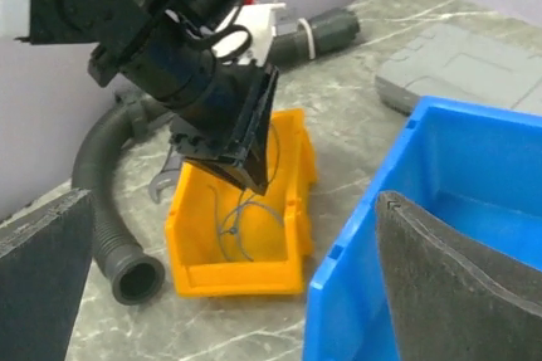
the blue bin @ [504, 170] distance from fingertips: 38 cm.
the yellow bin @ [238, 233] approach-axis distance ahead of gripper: 20 cm.
